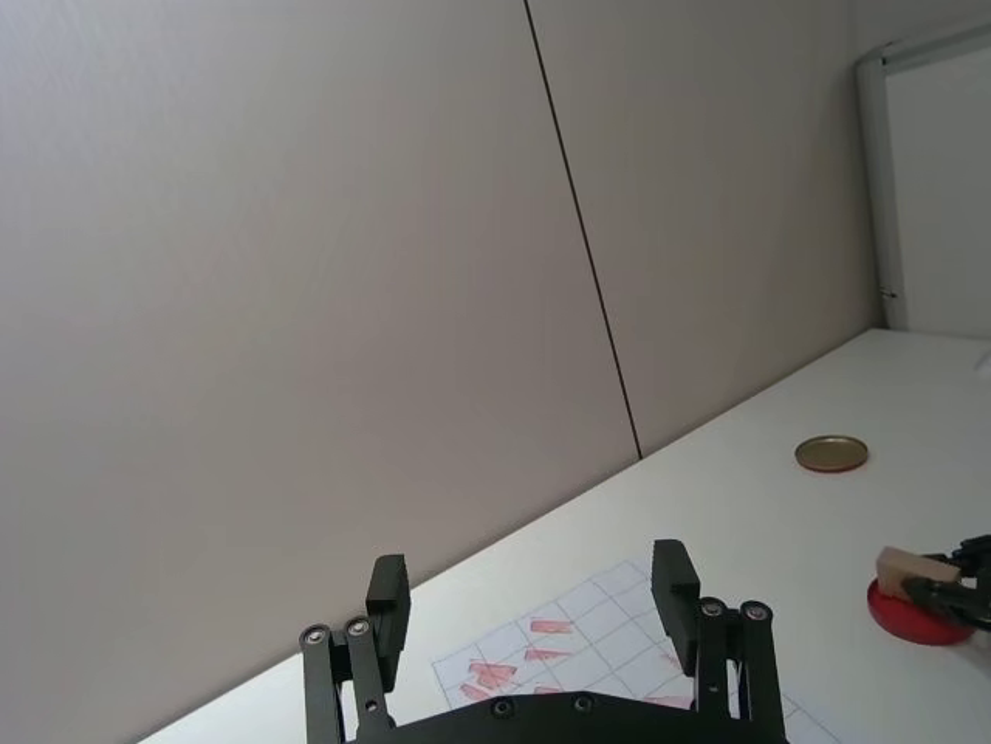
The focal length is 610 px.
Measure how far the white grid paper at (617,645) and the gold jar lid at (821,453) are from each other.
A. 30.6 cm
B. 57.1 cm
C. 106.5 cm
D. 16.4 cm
A. 30.6 cm
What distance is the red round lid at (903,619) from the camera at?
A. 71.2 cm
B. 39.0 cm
B. 39.0 cm
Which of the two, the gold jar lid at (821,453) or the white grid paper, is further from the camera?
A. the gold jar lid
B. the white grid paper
A. the gold jar lid
